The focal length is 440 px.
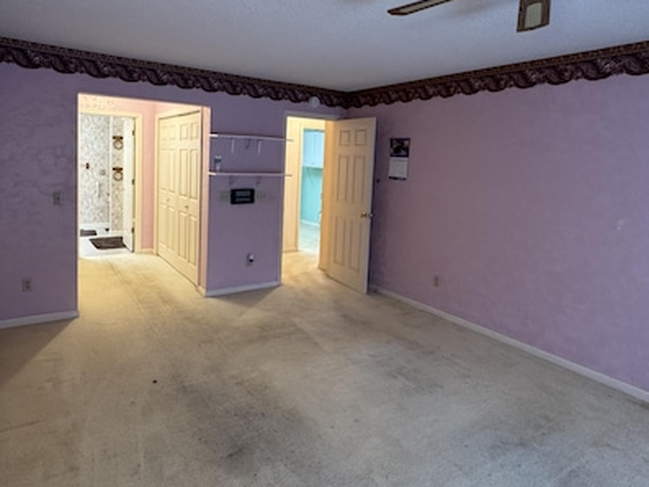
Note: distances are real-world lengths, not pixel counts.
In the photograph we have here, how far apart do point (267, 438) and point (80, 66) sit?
3.23 m

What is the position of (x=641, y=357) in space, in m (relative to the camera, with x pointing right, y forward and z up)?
(2.11, 3.14, -0.73)

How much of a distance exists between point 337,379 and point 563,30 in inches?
105

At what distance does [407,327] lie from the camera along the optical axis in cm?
415

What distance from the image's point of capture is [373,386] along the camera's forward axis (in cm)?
309

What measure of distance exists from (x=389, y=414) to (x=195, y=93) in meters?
3.28

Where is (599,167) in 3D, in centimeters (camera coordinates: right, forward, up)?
(196, 318, 57)

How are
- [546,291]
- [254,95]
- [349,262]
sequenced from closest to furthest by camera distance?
[546,291] → [254,95] → [349,262]

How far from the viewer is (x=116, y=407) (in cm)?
268

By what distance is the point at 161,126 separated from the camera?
18.3 ft

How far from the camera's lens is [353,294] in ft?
16.5

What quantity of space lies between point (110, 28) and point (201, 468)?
2685 millimetres

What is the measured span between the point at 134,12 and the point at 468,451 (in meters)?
3.07

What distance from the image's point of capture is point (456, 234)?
4.20m

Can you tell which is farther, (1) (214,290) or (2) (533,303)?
(1) (214,290)

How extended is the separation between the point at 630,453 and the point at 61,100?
4579 mm

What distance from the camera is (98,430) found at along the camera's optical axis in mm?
2471

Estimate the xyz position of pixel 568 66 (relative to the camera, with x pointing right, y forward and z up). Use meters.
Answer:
(1.82, 3.21, 1.34)

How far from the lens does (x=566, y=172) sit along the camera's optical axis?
3360 mm

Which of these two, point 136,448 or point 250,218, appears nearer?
point 136,448

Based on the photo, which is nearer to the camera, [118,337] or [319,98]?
[118,337]

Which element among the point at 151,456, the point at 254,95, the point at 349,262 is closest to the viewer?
the point at 151,456

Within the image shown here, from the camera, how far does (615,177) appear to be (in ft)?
10.2
